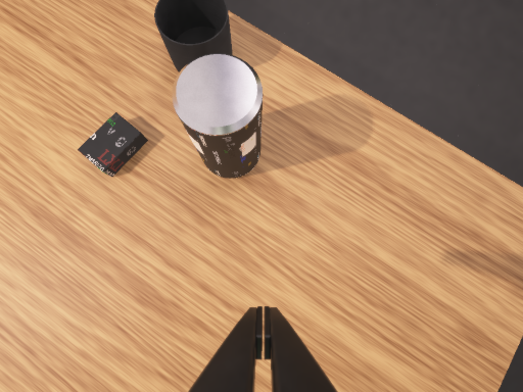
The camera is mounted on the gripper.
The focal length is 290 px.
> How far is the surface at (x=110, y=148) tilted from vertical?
90°.
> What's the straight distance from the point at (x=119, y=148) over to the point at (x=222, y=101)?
15.6 centimeters.
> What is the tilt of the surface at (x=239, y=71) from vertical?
90°.
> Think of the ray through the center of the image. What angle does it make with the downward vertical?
12°.
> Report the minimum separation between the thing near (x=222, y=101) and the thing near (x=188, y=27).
6.0 centimeters.
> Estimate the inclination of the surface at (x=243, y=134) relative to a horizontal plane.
90°.
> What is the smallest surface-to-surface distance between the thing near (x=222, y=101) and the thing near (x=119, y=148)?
6.2 centimeters.
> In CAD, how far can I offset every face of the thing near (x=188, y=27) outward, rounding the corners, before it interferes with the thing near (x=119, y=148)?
8.5 centimeters.
